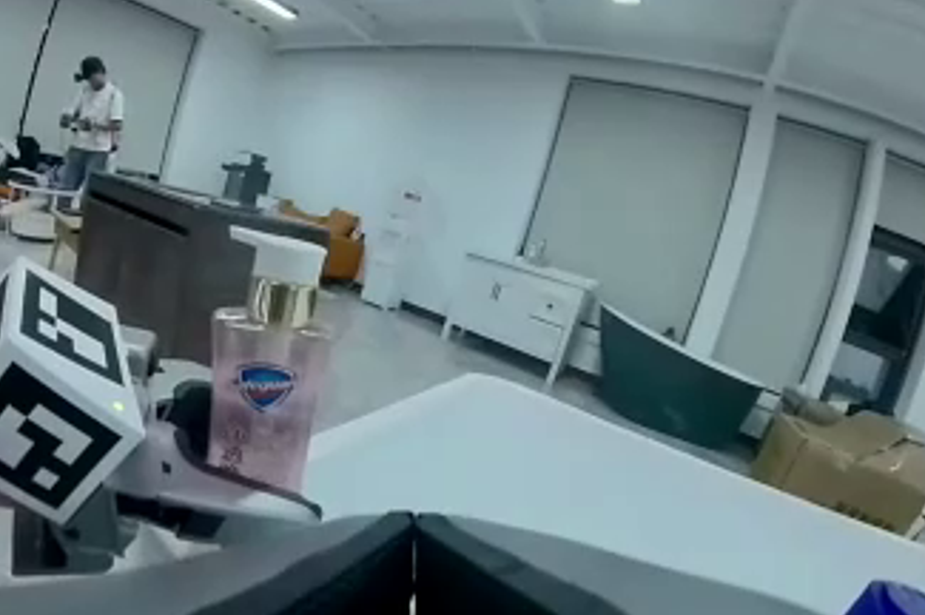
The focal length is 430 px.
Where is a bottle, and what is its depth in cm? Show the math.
Location: (271, 348)
Opposite edges: (213, 348), (322, 370)
Size in the image = √((322 - 213)² + (370 - 348)²) = 111 px
True size ≈ 5.6 cm
Depth = focal length · true size / size in the image = 430 · 5.6 / 111 = 21.7 cm
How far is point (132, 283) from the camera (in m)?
1.024
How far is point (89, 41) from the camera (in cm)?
335.5
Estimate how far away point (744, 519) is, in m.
0.613
